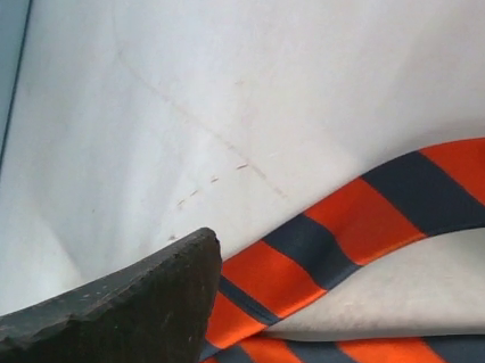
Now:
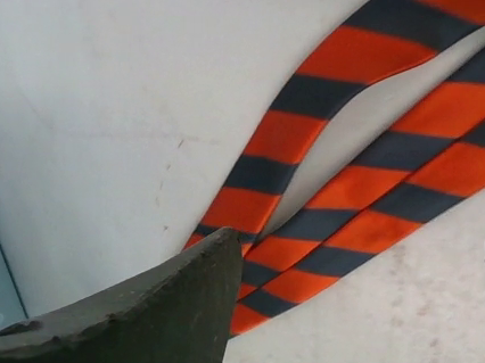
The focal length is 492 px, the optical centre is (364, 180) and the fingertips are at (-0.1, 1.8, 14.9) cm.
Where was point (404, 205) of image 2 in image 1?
out of view
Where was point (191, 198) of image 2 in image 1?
[219, 229]
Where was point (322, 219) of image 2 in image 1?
out of view
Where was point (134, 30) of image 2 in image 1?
[267, 13]
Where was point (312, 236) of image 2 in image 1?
out of view
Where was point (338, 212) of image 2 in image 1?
out of view
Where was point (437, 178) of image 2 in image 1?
out of view
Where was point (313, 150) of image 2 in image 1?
[387, 264]
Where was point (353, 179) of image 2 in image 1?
[414, 358]
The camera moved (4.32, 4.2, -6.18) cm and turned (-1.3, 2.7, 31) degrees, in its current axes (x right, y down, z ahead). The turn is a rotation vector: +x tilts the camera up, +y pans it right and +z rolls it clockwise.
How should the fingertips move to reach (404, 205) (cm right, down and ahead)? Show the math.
Match in image 1: out of view, so can't triangulate
Estimated depth ≈ 22.7 cm
Right of the camera = (x - centre x) × depth / focal length = (404 - 364) × 22.7 / 492 = 1.8 cm
Down from the camera = (y - centre y) × depth / focal length = (205 - 180) × 22.7 / 492 = 1.2 cm
Offset = (right, down, depth) - fingertips = (1.8, 1.2, 22.7) - (-0.1, 1.8, 14.9) = (1.9, -0.6, 7.8) cm
Is that point where the fingertips would close? no
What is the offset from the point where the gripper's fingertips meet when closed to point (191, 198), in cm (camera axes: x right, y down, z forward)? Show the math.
Match in image 1: (219, 229)
Lens distortion: small
Without the rotation = (219, 229) rotated by (1.3, -2.7, -31) degrees = (239, 293)
Parallax in y = 293 - 198 = 95 px
Pixels from centre = 293 - 180 = 113 px
Depth = (focal length × move down - pixels from centre × move ahead) / parallax = (492 × 4.2 - 113 × (-6.18)) / 95 = (2066.4 - (-698.34)) / 95 = 2764.74 / 95 = 29.1 cm
Right of the camera = (x - centre x) × depth / focal length = (191 - 364) × 29.1 / 492 = -10.2 cm
Down from the camera = (y - centre y) × depth / focal length = (198 - 180) × 29.1 / 492 = 1.1 cm
Offset = (right, down, depth) - fingertips = (-10.2, 1.1, 29.1) - (-0.1, 1.8, 14.9) = (-10.1, -0.7, 14.2) cm
Is that point where the fingertips would close? no
